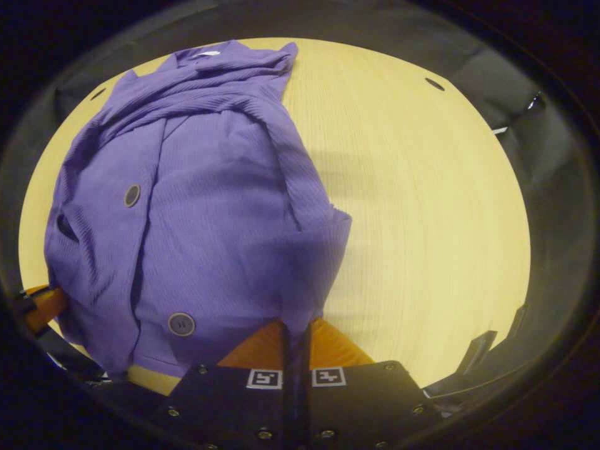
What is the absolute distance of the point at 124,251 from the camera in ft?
0.37

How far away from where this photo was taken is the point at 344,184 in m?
0.16

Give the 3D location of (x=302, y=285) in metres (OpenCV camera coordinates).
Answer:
(0.002, 0.044, 0.124)

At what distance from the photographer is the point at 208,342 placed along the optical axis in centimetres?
10.9

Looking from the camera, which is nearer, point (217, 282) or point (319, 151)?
point (217, 282)

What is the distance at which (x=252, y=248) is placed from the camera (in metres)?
0.13

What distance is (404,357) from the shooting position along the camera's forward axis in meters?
0.12

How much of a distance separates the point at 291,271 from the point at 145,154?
177 millimetres

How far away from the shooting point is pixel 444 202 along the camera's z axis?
16.2cm

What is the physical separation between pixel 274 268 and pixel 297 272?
0.01m

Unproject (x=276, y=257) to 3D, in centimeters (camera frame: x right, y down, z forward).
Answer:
(-1.5, 2.3, 12.6)

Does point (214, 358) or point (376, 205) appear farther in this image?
point (376, 205)

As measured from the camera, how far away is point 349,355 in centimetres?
8.1

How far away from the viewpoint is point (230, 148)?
141mm

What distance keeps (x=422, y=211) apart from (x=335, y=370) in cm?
16.0

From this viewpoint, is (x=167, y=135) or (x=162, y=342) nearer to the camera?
(x=162, y=342)

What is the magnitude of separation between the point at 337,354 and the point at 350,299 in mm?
58

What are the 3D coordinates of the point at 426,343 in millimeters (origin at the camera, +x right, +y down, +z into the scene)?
(119, 123, 127)

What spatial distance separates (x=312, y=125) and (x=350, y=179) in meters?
0.07

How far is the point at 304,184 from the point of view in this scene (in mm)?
134
